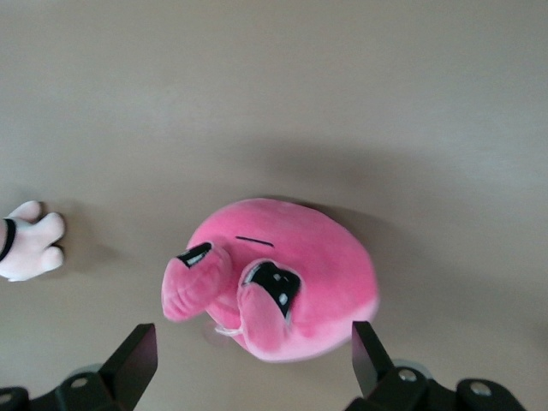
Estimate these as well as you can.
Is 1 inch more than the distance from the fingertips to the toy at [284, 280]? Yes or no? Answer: no
